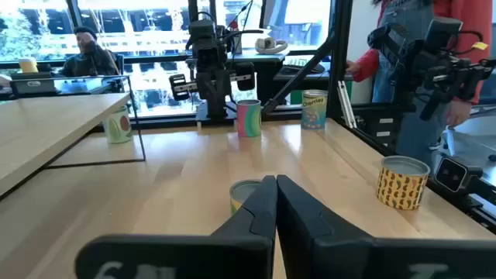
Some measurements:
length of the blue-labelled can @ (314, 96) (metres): 0.104
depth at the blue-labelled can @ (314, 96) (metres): 0.656
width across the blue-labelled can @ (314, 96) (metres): 0.062
